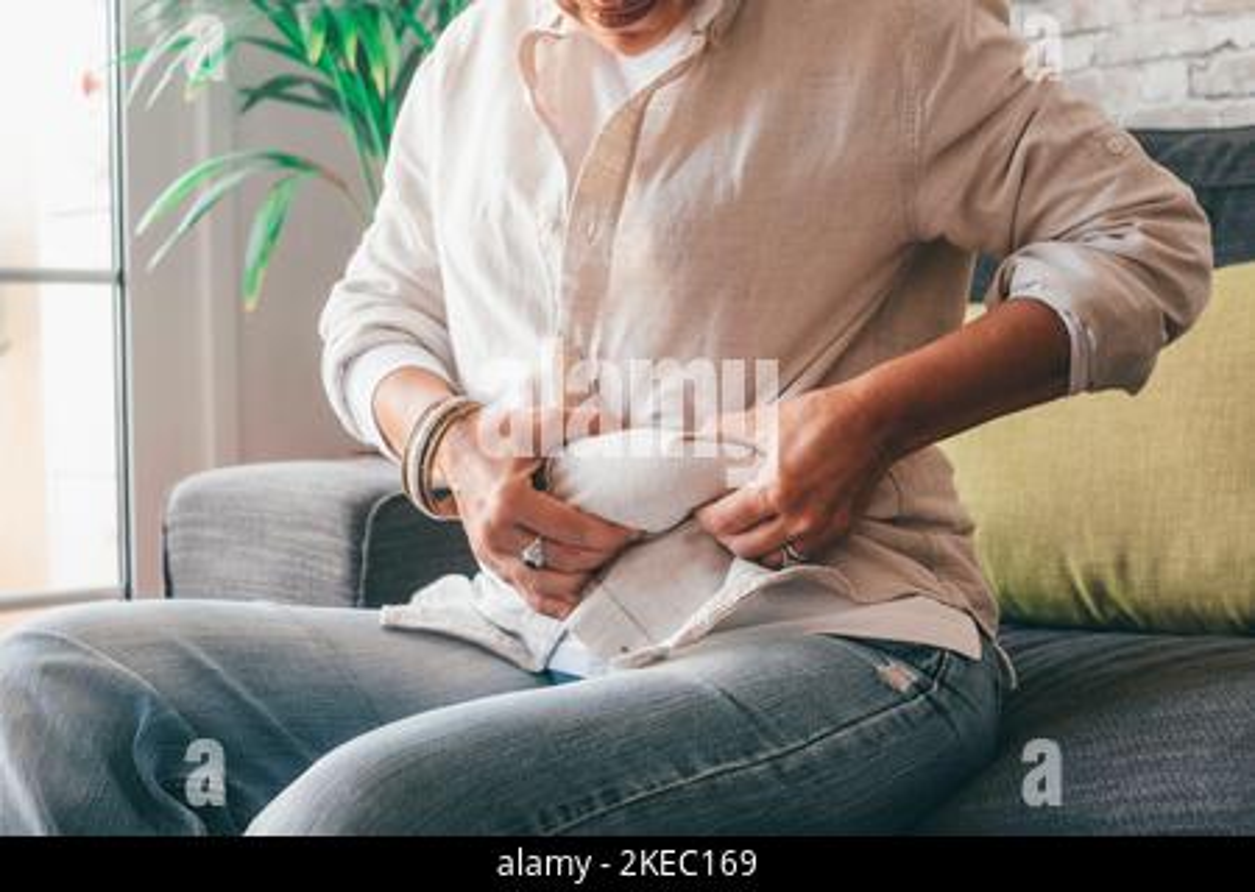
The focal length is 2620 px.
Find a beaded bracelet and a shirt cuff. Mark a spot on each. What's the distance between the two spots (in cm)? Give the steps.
Beaded bracelet: at (428, 452), depth ≈ 158.2 cm
Shirt cuff: at (372, 383), depth ≈ 164.3 cm
Gap in the image plane ≈ 5.9 cm
Depth gap = 164.3 - 158.2 = 6.1 cm
Straight-line distance = √(gap in the image plane² + depth gap²) = √(5.9² + 6.1²) = 8.5 cm
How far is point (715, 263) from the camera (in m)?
1.516
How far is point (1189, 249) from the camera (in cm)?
148.8
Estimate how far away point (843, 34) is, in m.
1.519
